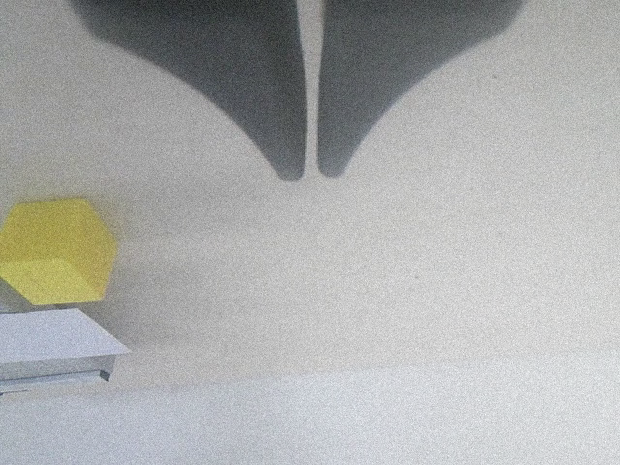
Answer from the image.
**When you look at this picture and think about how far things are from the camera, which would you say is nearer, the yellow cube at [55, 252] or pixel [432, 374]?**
The yellow cube at [55, 252].

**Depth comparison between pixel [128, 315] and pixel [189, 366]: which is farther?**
Pixel [189, 366].

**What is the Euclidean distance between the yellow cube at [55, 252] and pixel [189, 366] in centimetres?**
About 35.0 cm.

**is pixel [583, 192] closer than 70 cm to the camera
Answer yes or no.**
Yes.

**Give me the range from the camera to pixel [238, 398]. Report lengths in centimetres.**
About 68.9 cm.

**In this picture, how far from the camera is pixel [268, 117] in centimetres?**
About 8.4 cm.

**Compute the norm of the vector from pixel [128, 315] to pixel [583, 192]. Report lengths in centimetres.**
About 46.1 cm.

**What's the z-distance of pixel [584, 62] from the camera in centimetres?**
About 28.0 cm.

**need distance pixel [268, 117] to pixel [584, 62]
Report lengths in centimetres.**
About 27.2 cm.

